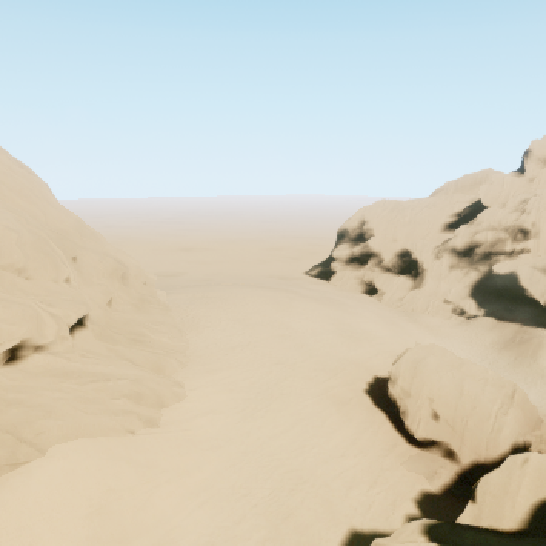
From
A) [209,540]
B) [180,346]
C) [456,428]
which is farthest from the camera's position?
[180,346]

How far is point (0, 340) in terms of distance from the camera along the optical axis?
22.0m

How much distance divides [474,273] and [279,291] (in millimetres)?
28796

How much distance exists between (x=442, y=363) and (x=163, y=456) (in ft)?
62.5

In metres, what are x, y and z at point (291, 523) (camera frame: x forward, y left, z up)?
(24.74, -0.89, -11.47)

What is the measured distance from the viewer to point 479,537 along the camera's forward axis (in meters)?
9.66

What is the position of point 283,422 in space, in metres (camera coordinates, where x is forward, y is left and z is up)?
(31.18, -0.69, -8.78)

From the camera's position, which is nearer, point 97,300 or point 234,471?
point 234,471

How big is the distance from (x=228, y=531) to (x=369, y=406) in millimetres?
14565

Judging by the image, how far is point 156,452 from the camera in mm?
25826

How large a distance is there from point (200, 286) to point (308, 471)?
38.3 meters

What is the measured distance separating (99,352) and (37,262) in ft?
20.6

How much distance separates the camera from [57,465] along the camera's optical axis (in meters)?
21.9

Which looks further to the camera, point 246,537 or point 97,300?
point 97,300

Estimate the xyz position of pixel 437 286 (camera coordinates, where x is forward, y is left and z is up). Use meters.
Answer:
(70.48, -23.45, -1.64)

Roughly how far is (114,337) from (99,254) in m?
7.32

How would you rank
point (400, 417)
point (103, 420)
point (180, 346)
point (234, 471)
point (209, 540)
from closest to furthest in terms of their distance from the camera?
point (209, 540) → point (103, 420) → point (234, 471) → point (400, 417) → point (180, 346)

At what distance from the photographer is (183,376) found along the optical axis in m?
33.2

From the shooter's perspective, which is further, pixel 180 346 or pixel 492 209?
pixel 492 209

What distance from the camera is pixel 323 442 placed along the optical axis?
3029cm

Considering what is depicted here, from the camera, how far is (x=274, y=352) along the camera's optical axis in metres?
39.3

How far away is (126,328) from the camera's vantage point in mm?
33976

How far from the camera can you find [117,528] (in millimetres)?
22024
